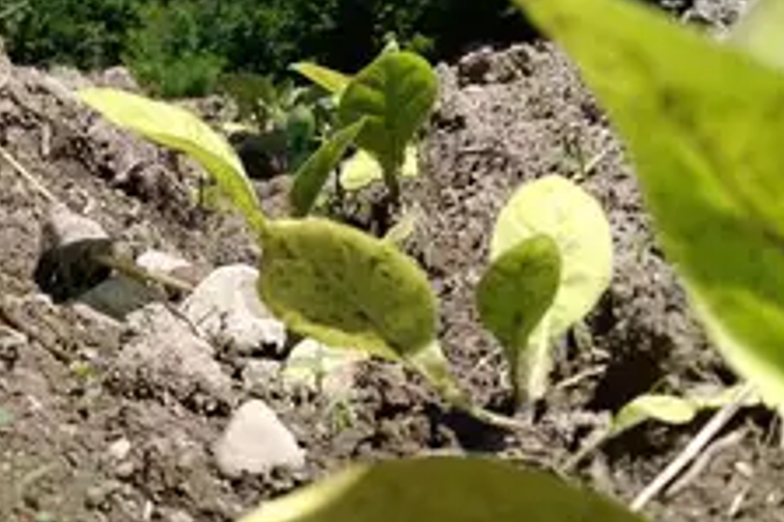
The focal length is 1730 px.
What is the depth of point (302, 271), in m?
0.388
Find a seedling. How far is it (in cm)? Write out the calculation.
Position in the image: (390, 278)
Edges: (82, 96), (586, 313)
Size in pixels = √((586 − 82)² + (313 − 96)²) = 549 px
True size ≈ 12.5 cm
Distance from the camera = focal length × true size / size in pixels = 1730 × 12.5 / 549 = 39.4 cm
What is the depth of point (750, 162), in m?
0.209
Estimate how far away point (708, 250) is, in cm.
22.5
